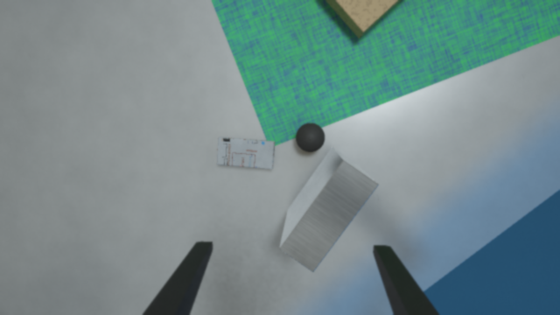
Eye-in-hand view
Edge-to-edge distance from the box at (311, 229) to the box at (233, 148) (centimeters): 5
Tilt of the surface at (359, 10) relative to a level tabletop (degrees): 0
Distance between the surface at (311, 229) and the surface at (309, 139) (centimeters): 13
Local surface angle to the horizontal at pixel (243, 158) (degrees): 0
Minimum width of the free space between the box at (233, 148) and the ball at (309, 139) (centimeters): 3
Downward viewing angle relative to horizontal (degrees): 82
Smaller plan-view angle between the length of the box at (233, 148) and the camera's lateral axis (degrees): 4
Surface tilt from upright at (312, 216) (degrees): 90
